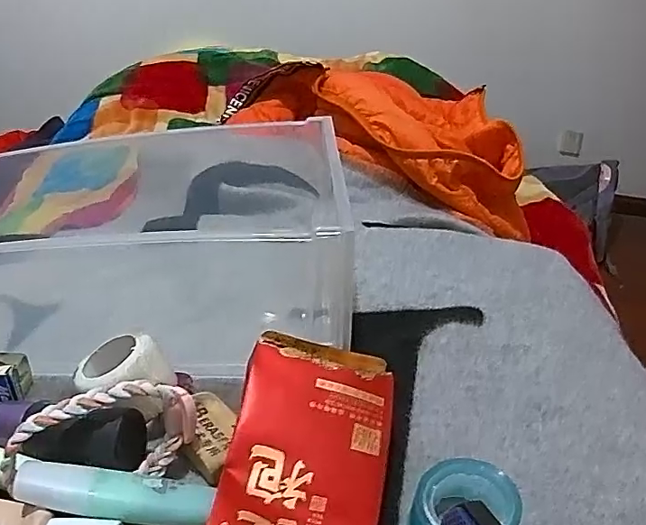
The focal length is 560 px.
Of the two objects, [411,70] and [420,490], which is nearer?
[420,490]

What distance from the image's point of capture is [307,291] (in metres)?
0.221

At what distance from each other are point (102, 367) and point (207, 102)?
78.9cm

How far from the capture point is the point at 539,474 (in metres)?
0.199

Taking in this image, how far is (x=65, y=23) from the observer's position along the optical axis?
5.396ft

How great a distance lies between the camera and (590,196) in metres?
1.650

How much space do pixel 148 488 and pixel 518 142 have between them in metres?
0.571

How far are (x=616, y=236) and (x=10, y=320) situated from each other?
2.079m

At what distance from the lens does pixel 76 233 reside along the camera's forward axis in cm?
37.1

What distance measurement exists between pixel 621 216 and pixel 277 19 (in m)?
1.487

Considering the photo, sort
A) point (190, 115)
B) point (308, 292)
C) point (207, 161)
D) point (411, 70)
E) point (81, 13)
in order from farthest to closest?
point (81, 13)
point (411, 70)
point (190, 115)
point (207, 161)
point (308, 292)

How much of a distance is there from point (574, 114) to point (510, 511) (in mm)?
2041

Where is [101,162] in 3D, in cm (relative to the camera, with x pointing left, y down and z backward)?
(14.4, -7.0, -34.9)

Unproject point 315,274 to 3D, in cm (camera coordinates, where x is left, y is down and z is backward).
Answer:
(0.3, 0.5, -21.7)

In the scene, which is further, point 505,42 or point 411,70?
point 505,42

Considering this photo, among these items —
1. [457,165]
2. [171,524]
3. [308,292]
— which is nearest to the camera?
[171,524]

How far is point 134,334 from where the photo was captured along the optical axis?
232 mm

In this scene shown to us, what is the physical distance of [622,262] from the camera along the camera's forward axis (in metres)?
1.738

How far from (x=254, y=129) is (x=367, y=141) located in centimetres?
26.3

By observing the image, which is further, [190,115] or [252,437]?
[190,115]

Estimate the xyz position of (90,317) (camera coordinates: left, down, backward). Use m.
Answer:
(0.101, 0.023, -0.228)

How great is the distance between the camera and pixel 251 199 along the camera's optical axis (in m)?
0.365

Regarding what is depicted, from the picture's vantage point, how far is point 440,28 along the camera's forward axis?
1.741m
